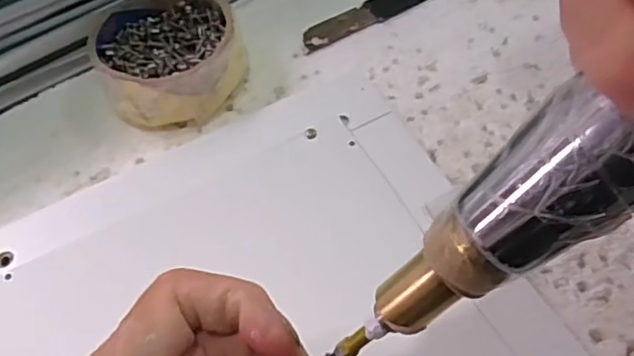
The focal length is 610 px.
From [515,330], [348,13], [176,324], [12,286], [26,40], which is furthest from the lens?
[348,13]

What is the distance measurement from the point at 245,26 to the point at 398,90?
0.369ft

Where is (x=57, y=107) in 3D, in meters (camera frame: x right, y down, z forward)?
(-0.157, -0.043, 0.377)

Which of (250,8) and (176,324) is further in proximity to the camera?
(250,8)

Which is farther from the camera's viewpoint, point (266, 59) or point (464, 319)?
point (266, 59)

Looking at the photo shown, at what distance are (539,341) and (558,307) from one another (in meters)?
0.028

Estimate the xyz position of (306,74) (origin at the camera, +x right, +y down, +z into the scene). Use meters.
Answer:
(-0.006, -0.064, 0.379)

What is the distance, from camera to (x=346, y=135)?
1.099 feet

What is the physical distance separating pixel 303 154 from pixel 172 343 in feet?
0.485

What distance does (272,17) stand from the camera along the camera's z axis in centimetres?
40.2

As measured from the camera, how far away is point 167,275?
222mm

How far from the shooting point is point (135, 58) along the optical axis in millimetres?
361

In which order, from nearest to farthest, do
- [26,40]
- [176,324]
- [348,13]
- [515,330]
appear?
[176,324], [515,330], [26,40], [348,13]

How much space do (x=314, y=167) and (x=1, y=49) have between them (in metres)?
0.194

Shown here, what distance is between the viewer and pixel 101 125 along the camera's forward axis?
0.368 metres

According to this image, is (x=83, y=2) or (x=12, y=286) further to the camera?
(x=83, y=2)

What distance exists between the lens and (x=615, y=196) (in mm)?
135

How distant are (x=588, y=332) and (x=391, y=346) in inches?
3.68

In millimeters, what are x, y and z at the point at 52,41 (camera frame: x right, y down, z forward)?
(-158, -82, 371)

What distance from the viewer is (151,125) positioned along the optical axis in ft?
1.178

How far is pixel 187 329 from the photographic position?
0.707ft

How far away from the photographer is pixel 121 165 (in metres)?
0.351

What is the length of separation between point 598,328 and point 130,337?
20.6 centimetres
